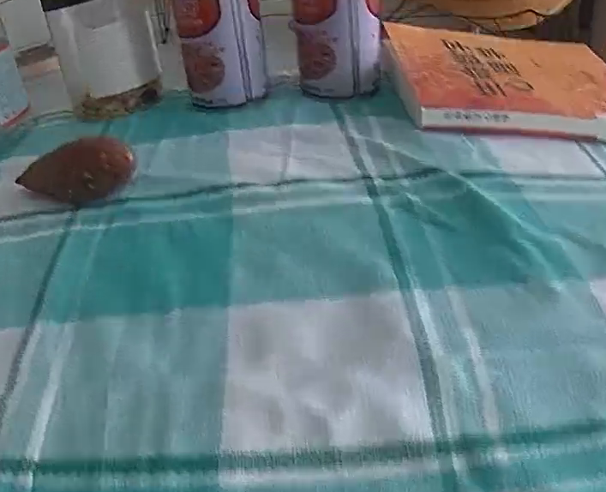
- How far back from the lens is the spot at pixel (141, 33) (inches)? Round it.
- 15 inches
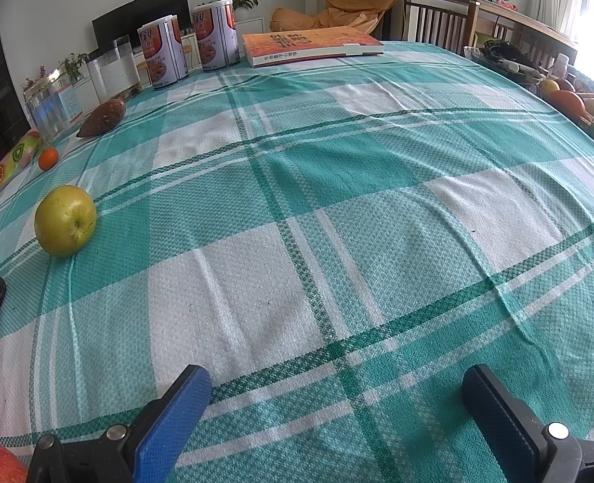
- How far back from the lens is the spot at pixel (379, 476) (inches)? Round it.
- 3 inches
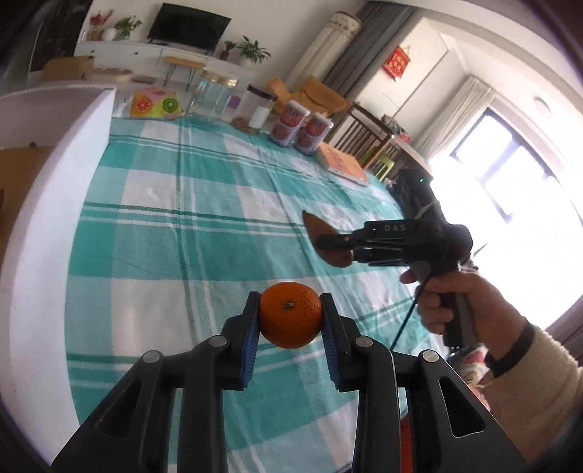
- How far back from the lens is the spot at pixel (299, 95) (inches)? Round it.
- 80 inches
